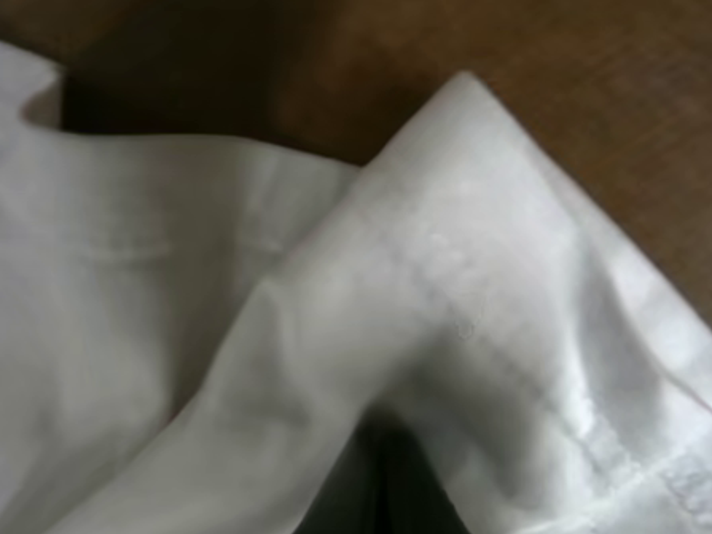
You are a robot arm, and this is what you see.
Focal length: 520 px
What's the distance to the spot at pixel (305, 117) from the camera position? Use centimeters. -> Around 9.7 cm
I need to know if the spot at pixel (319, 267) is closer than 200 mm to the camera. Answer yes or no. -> Yes
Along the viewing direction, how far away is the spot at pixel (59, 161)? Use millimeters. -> Around 120 mm
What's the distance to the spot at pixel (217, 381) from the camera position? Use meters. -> Around 0.108 m
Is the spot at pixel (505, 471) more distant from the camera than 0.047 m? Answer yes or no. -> Yes
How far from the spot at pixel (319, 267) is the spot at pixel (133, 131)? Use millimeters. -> Around 52 mm
